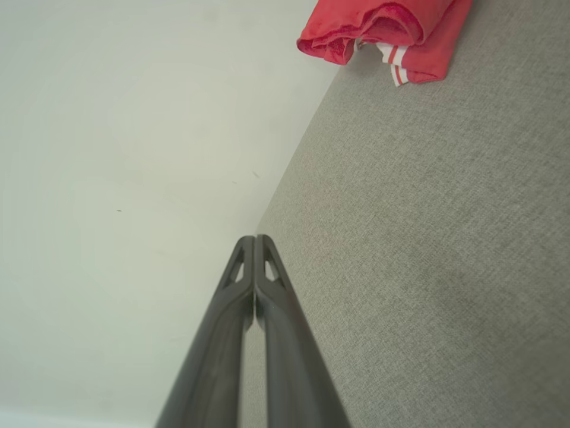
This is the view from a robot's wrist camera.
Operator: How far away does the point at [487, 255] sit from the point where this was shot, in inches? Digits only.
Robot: 5.7
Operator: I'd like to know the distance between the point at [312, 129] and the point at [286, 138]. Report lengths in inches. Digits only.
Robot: 6.1
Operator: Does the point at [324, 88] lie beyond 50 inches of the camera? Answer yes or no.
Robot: No.
